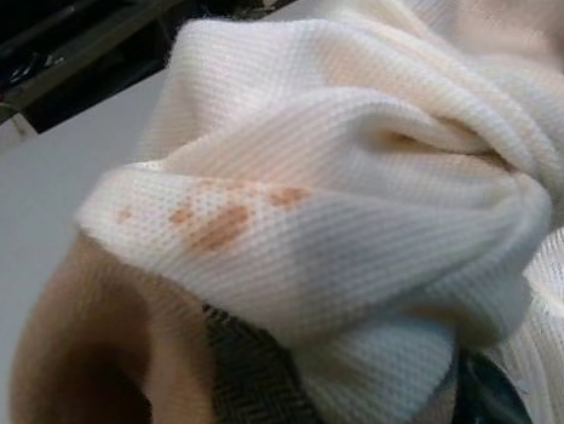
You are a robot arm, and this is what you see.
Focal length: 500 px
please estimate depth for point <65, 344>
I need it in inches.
roughly 2.5 inches
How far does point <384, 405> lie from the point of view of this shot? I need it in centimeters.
roughly 5.2 centimeters
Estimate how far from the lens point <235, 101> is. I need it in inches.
roughly 2.3 inches
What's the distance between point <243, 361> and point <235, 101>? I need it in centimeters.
roughly 2.9 centimeters
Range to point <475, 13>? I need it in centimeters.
roughly 6.2 centimeters
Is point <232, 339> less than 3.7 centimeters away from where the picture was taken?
no
